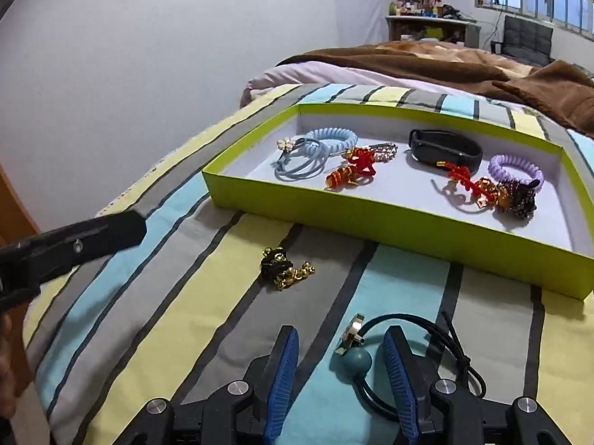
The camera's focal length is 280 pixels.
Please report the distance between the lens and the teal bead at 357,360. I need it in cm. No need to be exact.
11 cm
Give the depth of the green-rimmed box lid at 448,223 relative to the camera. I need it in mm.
129 mm
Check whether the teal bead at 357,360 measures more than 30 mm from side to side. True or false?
False
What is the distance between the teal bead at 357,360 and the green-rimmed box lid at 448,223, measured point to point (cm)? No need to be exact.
8 cm
